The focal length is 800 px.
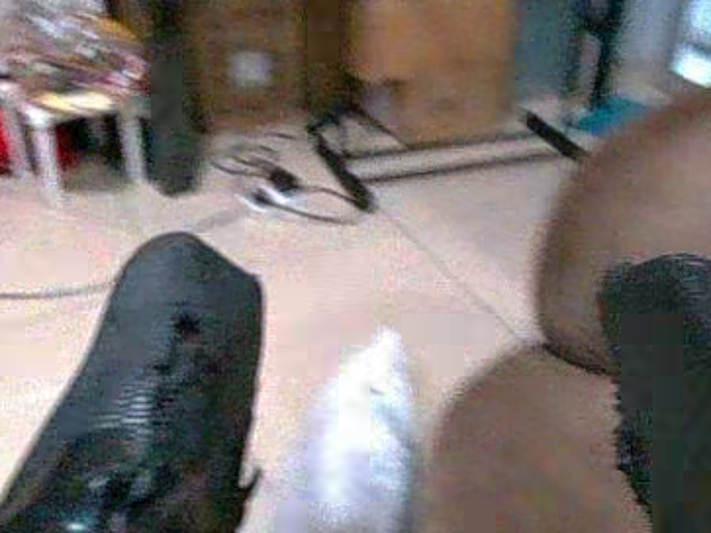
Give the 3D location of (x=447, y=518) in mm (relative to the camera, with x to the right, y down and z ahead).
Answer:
(82, 220, 717)

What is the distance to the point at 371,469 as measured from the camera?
2.479ft

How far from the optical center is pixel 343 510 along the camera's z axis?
710 millimetres

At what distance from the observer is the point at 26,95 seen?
5.593ft

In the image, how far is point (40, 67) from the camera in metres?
1.667

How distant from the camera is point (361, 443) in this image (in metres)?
0.772

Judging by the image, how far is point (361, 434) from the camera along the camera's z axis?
781mm

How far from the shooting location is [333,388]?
84.6cm

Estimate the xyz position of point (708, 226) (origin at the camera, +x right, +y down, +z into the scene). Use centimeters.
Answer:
(35.0, -4.0, 78.2)

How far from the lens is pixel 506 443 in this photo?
2.522 ft

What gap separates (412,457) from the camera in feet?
2.688
